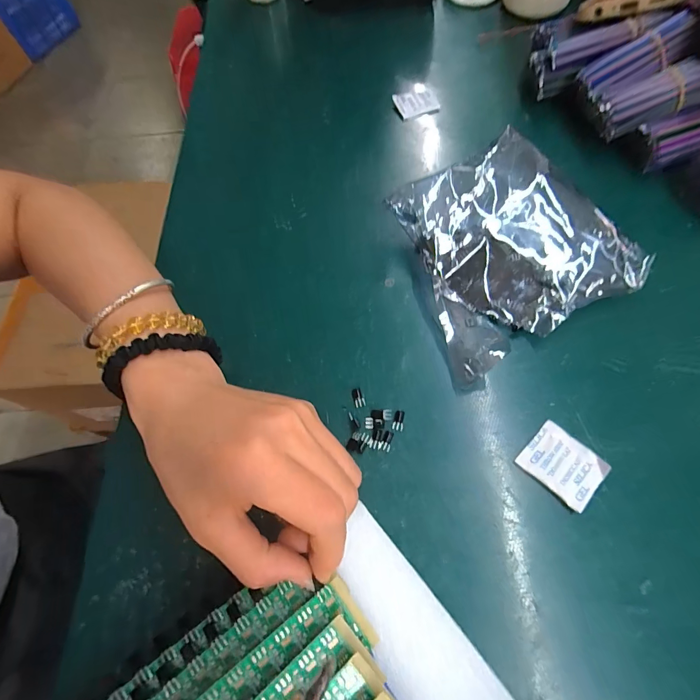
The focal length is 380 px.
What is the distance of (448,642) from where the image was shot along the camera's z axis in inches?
6.88

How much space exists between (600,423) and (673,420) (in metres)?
0.043

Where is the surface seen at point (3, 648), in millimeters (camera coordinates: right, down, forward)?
(-244, 210, 267)

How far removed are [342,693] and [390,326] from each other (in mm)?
194

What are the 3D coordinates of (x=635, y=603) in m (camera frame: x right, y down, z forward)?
(0.141, 0.125, 0.187)

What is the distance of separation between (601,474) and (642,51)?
1.124ft

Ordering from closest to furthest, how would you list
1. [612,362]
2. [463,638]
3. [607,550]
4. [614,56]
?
[463,638], [607,550], [612,362], [614,56]

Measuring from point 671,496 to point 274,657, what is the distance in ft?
0.723

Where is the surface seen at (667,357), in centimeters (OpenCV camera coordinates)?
(20.5, 0.5, 24.5)

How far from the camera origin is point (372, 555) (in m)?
0.192

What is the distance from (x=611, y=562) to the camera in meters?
0.196

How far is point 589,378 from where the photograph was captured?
24.0cm

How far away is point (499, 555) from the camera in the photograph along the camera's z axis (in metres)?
0.199

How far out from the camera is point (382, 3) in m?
0.460

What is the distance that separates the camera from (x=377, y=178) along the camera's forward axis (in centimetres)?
33.1

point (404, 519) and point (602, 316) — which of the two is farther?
point (602, 316)

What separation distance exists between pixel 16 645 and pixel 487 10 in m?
0.744

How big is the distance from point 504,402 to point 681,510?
0.339ft

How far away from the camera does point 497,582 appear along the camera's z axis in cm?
19.3

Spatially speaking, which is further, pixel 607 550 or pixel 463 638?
pixel 607 550

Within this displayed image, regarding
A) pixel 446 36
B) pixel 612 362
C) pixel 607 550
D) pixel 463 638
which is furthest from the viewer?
pixel 446 36

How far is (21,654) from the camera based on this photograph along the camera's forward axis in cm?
26.8

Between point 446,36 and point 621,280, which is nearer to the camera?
point 621,280
